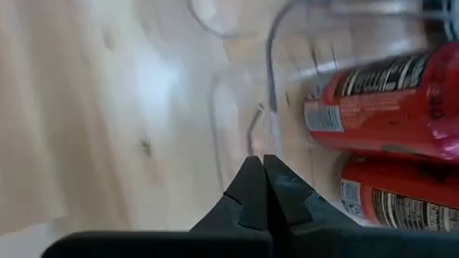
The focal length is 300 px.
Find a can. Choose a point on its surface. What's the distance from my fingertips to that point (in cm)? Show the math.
Where the fingertips would meet: at (256, 169), depth ≈ 10.9 cm
Can: at (423, 106), depth ≈ 15.3 cm
Ahead = object depth − fingertip depth = 15.3 − 10.9 = 4.4 cm
Right of the fingertips ≈ 9.0 cm
Down from the fingertips ≈ -2.4 cm
Straight-line distance = √(ahead² + right² + down²) = √(4.4² + 9.0² + (-2.4)²) = 10.3 cm
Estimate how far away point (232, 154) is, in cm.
22.4
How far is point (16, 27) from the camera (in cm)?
17.7
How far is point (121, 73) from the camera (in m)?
0.197
